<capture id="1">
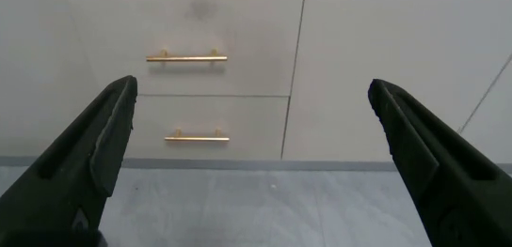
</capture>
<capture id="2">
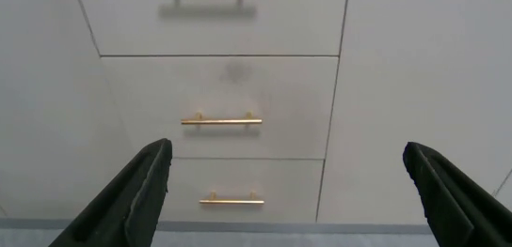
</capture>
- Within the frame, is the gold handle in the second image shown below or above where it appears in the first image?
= below
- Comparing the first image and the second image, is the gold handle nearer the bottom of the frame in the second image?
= yes
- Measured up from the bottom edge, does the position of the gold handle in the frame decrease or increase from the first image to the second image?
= decrease
